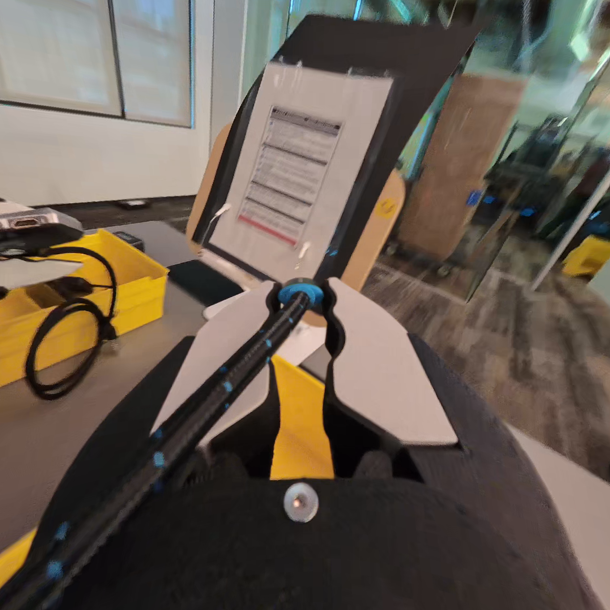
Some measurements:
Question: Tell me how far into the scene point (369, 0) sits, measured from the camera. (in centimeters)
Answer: Roughly 440.8cm

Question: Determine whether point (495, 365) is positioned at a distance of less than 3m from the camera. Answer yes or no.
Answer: Yes

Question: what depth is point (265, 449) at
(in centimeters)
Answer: Roughly 37.1cm

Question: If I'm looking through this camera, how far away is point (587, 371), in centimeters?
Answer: Roughly 205.4cm

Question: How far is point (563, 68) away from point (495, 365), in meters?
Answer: Roughly 5.167m

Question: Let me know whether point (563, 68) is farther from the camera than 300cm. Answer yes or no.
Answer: Yes

